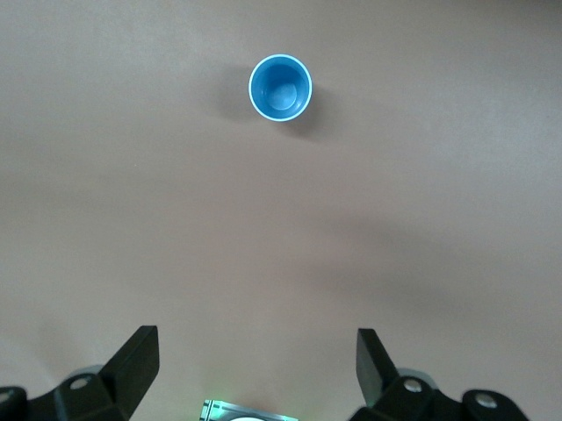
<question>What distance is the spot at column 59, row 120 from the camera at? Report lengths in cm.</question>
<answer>53 centimeters</answer>
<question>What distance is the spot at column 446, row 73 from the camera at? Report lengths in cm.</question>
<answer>50 centimeters</answer>
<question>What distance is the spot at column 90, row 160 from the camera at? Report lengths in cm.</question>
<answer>54 centimeters</answer>
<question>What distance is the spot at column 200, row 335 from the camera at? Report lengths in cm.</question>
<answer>63 centimeters</answer>
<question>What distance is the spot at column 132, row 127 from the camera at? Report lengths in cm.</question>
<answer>53 centimeters</answer>
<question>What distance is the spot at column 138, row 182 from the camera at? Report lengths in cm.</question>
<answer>55 centimeters</answer>
